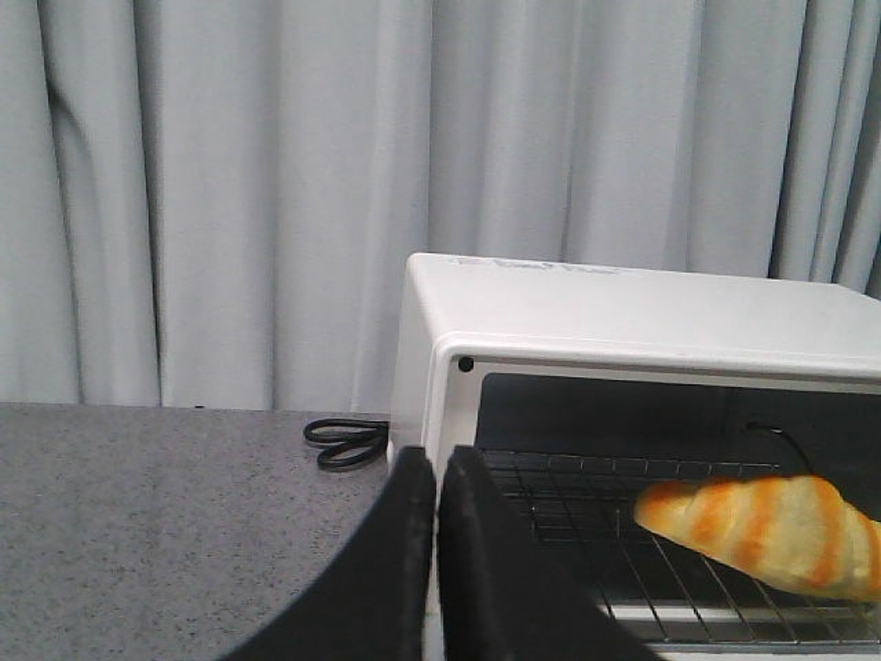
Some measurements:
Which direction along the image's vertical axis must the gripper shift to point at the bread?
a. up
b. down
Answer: b
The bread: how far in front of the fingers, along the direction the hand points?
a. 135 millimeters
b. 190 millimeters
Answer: b
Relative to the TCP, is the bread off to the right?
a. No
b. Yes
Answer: b
